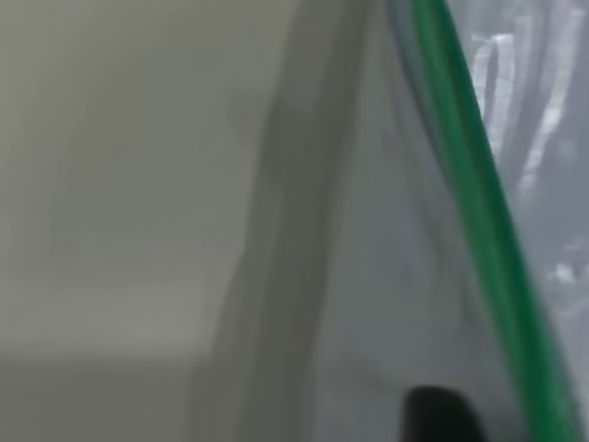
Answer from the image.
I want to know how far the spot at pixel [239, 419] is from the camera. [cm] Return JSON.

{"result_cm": 23.8}

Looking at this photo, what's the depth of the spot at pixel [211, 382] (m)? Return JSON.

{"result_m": 0.237}

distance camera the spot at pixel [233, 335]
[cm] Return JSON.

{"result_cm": 24.1}

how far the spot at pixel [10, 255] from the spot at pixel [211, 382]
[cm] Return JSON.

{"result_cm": 5.8}

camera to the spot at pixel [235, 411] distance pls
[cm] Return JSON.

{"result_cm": 23.8}

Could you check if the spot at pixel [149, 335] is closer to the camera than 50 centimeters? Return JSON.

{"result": true}

